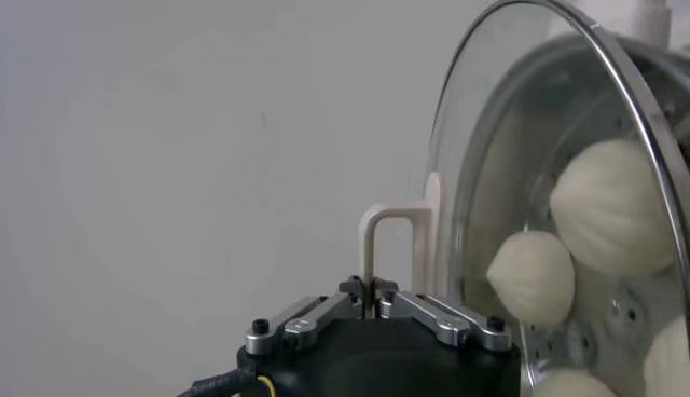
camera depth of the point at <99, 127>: 52.1 centimetres
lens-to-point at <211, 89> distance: 51.4 centimetres
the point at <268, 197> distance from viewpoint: 52.5 centimetres
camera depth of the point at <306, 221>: 52.8 centimetres
